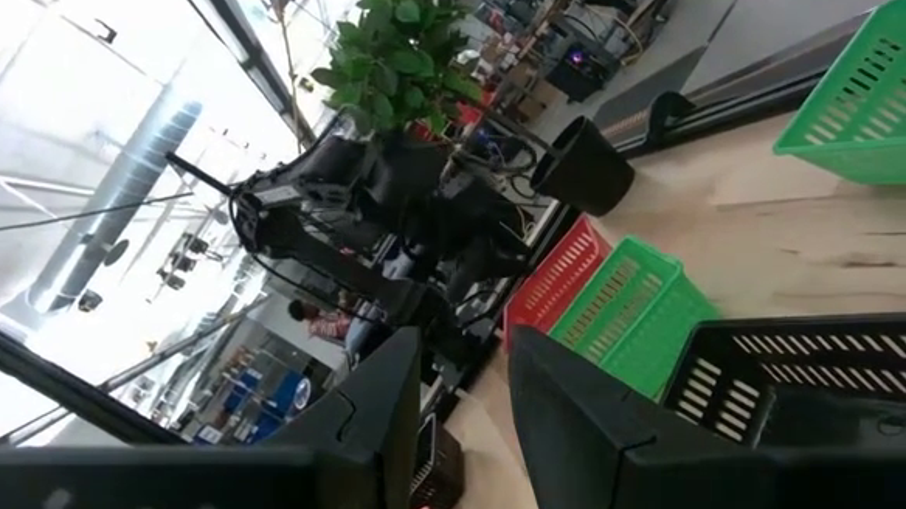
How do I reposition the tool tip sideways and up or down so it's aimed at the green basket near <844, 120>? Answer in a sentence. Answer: In the plane perpendicular to the gripper's axis, the tool must move to align with the green basket near <844, 120> by 0.260 m to the right and 0.029 m up.
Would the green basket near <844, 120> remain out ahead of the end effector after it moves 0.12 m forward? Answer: Yep.
